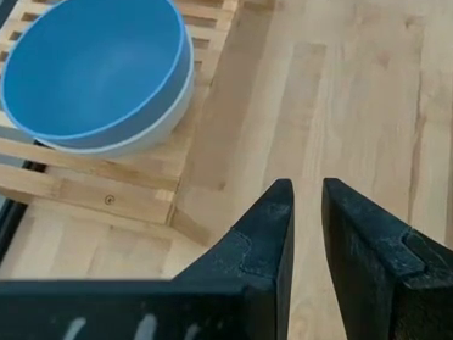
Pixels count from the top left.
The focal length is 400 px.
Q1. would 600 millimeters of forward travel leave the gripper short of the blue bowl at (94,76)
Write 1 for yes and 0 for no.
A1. 0

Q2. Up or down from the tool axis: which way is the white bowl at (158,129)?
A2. Down.

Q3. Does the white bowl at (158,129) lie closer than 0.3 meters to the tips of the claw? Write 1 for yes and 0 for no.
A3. 1

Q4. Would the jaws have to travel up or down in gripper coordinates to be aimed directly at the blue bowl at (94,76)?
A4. Down.

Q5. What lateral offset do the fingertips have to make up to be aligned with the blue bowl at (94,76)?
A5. Left by 17.5 centimeters.

